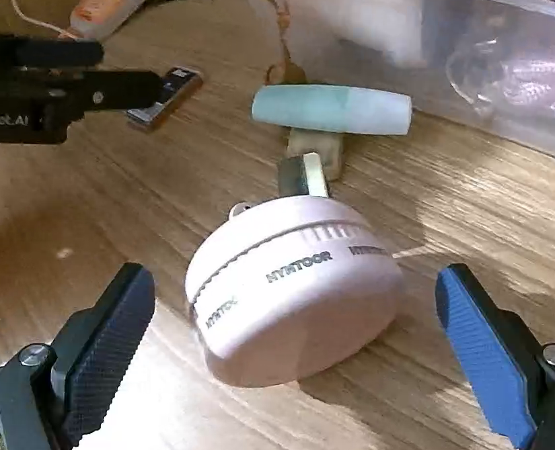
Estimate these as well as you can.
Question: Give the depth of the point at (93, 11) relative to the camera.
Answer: Approx. 31.3 cm

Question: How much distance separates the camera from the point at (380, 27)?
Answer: Approx. 15.0 cm

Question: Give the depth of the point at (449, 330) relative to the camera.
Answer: Approx. 10.3 cm

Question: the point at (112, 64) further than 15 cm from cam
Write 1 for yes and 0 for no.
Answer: 1

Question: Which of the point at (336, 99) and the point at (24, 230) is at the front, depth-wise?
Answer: The point at (336, 99)

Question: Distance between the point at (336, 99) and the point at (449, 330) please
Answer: Approx. 10.8 cm

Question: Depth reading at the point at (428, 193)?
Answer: Approx. 16.2 cm

